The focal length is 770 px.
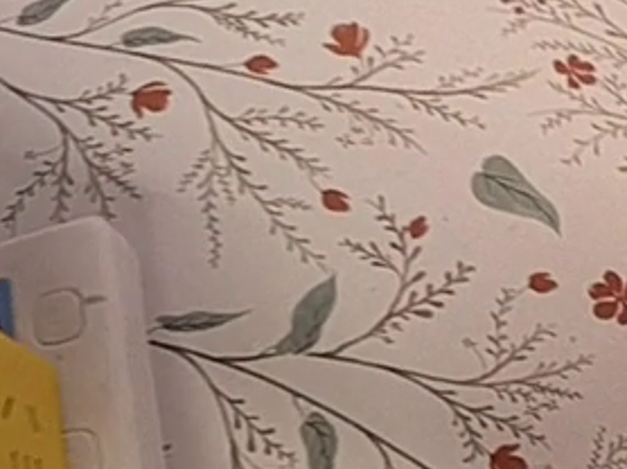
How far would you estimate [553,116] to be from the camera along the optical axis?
24.9cm

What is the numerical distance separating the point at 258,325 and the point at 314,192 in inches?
1.86

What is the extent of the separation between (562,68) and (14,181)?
0.653 feet

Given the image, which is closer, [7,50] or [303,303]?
[303,303]

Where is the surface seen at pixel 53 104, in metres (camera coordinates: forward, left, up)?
(0.278, 0.097, 0.051)

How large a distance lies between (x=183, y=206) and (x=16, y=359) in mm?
90

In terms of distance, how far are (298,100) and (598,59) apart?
0.351ft

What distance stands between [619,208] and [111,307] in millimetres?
158

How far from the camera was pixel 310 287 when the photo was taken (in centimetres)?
23.5

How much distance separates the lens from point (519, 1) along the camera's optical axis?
0.27m

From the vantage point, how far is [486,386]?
216 mm

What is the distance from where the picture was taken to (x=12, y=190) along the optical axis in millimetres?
264

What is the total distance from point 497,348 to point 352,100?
9.6 centimetres

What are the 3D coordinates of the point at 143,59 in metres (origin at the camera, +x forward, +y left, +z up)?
(0.280, 0.062, 0.066)

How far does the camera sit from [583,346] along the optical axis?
0.22m

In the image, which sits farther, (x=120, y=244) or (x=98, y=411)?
(x=120, y=244)

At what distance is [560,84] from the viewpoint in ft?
0.83

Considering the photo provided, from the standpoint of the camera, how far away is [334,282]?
0.768ft

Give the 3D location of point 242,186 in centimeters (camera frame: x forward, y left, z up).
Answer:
(25.2, 2.3, 1.6)

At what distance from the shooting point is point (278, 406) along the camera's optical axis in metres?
0.22

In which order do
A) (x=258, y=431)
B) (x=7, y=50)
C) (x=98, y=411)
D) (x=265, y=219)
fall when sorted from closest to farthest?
(x=98, y=411) < (x=258, y=431) < (x=265, y=219) < (x=7, y=50)

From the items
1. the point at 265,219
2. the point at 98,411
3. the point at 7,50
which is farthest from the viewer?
the point at 7,50

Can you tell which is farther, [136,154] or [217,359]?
[136,154]
